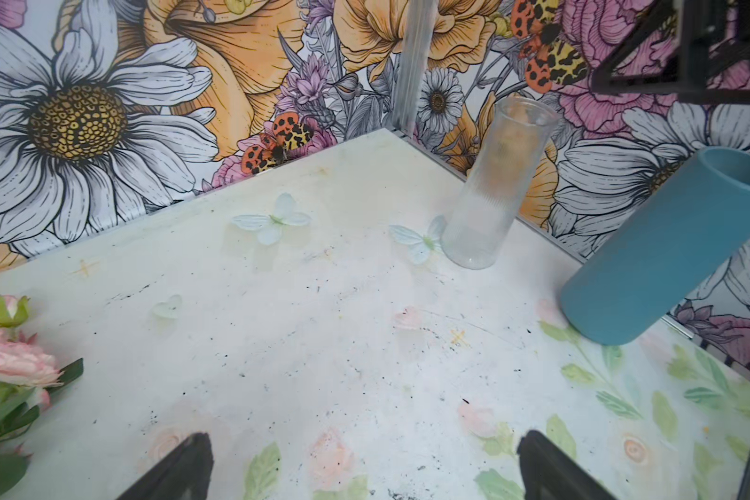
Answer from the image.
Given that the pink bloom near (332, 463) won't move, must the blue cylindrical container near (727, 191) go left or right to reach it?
left

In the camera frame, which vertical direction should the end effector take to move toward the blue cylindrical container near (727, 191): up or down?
up

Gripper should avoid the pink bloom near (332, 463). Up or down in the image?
up

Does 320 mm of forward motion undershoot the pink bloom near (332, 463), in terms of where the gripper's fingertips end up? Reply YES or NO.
NO

